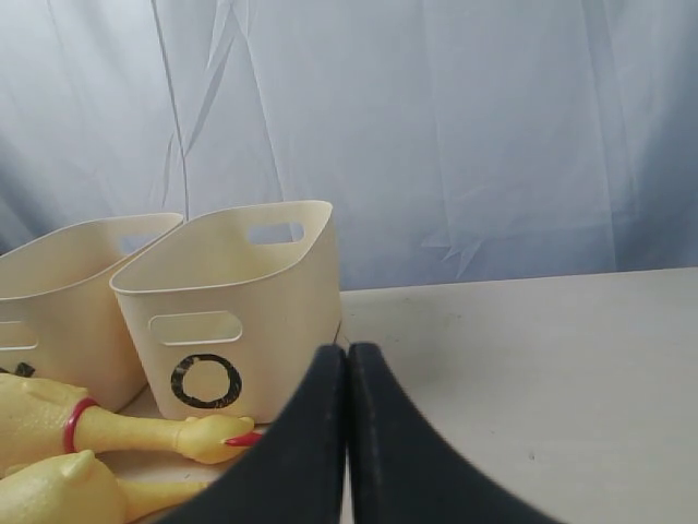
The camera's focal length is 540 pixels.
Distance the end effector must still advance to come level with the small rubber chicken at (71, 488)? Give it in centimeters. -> 17.2 cm
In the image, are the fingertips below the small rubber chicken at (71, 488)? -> no
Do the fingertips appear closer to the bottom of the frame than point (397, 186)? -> yes
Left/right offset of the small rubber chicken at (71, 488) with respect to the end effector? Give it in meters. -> 0.175 m left
